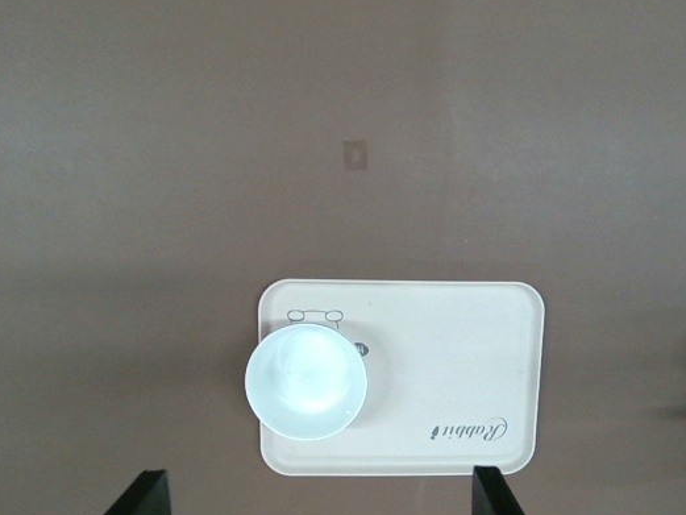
- estimated 3D distance, pixel x=302, y=324 to pixel x=119, y=246: 0.214 meters
- estimated 3D distance, pixel x=53, y=453 to pixel x=657, y=50: 0.777 meters
- estimated 3D distance, pixel x=319, y=175 to pixel x=111, y=341: 0.285 meters
- range to pixel x=53, y=453: 0.557 meters
- viewer distance to pixel x=302, y=324: 0.494 meters
- estimated depth of pixel x=111, y=341: 0.547 meters
- distance camera to pixel x=657, y=50: 0.526 meters
